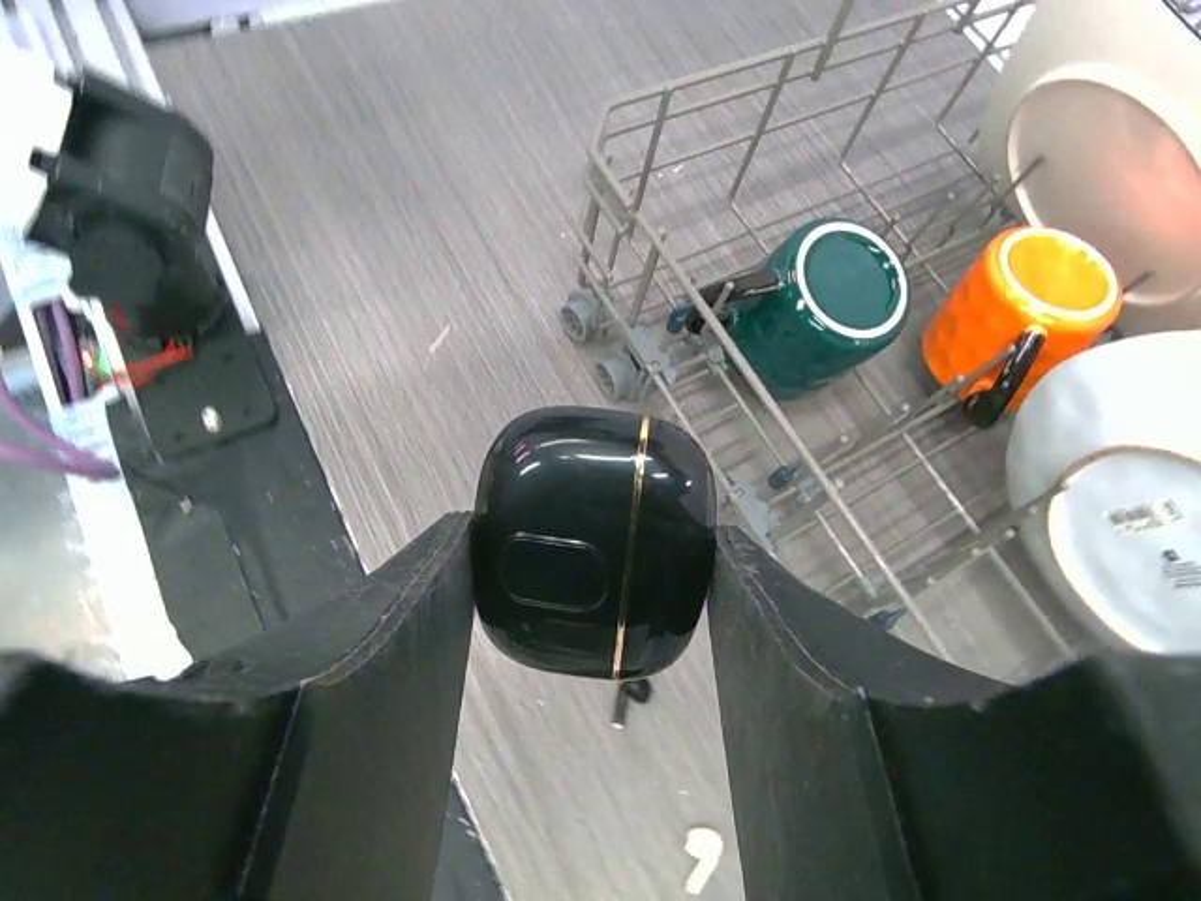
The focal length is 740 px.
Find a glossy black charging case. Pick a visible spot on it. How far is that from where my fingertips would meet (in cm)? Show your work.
Where the fingertips would meet: at (589, 538), depth ≈ 14.9 cm
Glossy black charging case: at (565, 573), depth ≈ 12.7 cm
Forward = object depth - fingertip depth = 12.7 - 14.9 = -2.2 cm
Right of the fingertips ≈ -0.4 cm
Down from the fingertips ≈ 0.3 cm
Distance = √(forward² + right² + down²) = √((-2.2)² + (-0.4)² + 0.3²) = 2.3 cm
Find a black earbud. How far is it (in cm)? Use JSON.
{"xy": [631, 697], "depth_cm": 41.3}
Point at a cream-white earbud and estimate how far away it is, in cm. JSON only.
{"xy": [700, 860], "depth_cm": 38.7}
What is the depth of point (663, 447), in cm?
13.0
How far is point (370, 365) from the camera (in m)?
0.472
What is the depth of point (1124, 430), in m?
0.340
